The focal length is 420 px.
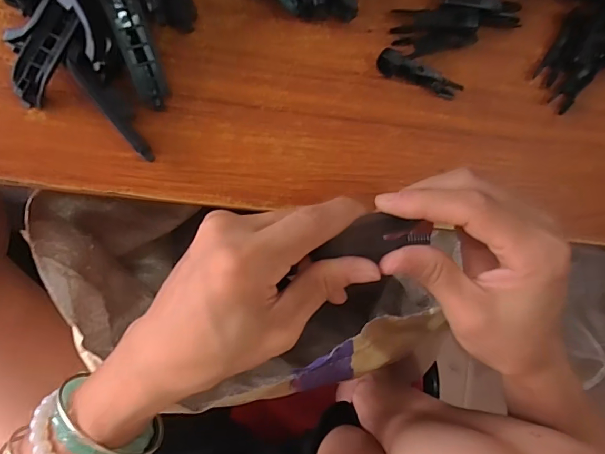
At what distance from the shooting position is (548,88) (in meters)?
0.281

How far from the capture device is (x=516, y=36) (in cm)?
28.1

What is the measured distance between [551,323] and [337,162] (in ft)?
0.486

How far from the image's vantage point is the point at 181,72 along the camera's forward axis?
10.19 inches

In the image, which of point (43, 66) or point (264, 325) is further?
point (43, 66)

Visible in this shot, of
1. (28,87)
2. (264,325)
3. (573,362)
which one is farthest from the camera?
(573,362)

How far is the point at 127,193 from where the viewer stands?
25.7cm

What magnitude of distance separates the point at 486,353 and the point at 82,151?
9.84 inches

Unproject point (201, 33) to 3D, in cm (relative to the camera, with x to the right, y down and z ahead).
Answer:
(-6.2, -11.9, 26.1)

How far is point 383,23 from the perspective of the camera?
27.2cm

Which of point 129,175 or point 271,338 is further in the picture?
point 129,175

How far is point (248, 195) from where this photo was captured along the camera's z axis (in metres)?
0.264

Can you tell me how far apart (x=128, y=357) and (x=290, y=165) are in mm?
142

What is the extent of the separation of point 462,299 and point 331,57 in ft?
0.559

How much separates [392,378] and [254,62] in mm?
308

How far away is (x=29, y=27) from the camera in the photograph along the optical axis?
233 mm

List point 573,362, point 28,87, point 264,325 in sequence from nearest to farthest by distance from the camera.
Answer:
1. point 264,325
2. point 28,87
3. point 573,362

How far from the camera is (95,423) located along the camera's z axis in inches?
7.73

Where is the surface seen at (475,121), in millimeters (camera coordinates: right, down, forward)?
(117, -71, 279)

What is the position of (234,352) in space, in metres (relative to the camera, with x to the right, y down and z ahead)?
(-0.028, 0.052, 0.177)

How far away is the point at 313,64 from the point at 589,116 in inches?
7.79

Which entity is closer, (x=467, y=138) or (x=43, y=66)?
(x=43, y=66)

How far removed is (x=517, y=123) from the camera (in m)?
0.283
